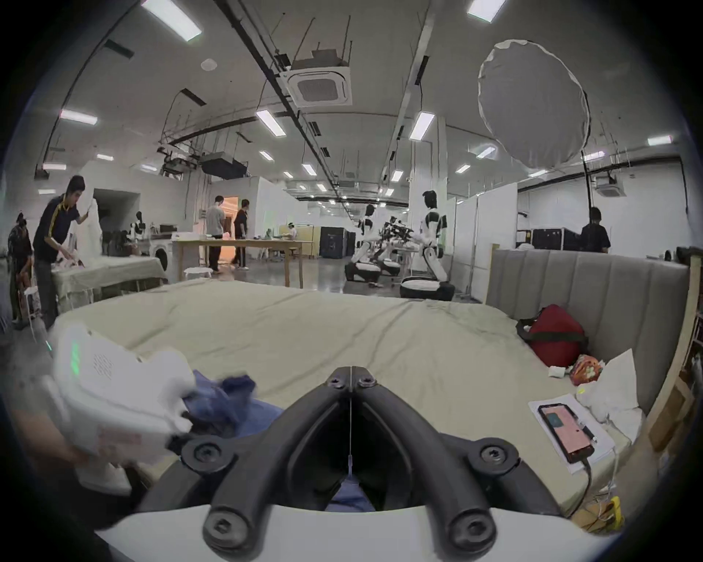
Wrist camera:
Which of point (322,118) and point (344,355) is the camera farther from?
point (322,118)
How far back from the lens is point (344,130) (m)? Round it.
6.4
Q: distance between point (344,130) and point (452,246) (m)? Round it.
5.9
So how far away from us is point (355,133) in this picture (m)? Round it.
6.5
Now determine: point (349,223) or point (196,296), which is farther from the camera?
point (349,223)
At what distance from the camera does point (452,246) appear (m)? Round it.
4.0
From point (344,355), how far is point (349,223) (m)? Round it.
8.0
